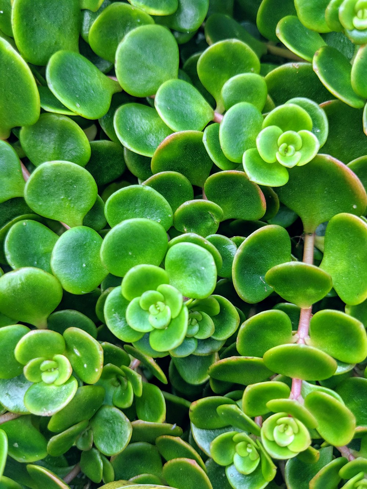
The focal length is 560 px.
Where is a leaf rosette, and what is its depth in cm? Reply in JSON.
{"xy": [284, 436], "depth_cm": 12.3}
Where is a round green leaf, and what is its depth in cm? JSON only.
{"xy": [259, 261], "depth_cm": 13.9}
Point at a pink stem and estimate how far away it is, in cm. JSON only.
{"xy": [303, 315], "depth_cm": 13.8}
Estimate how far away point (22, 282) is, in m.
0.134
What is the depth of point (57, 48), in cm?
14.8
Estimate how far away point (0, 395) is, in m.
0.139
